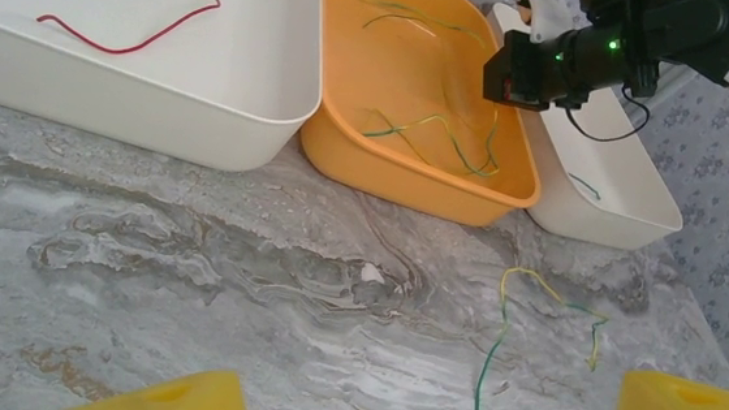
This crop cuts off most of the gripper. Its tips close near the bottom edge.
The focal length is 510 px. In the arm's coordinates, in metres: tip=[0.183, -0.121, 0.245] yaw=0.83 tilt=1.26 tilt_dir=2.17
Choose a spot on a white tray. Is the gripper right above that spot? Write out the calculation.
White tray: at (224, 89)
Going straight down, the gripper lands: below the picture
Error right in the picture ≈ -0.049 m
Error up in the picture ≈ 0.324 m
Picture right, in the arm's axes = (cos(yaw), sin(yaw)) = (cos(0.83), sin(0.83)) = (0.675, 0.738)
Picture up, in the arm's axes = (-sin(yaw), cos(yaw)) = (-0.738, 0.675)
Move = error right × picture right + error up × picture up = -0.049 × (0.675, 0.738) + 0.324 × (-0.738, 0.675) = (-0.272, 0.183) m
Goal = tip + move = (0.183, -0.121) + (-0.272, 0.183) = (-0.089, 0.062) m
Length of the move = √((-0.272)² + 0.183²) = 0.328 m
Lined up (within 0.02 m)? 0.328 ≥ 0.02, so no
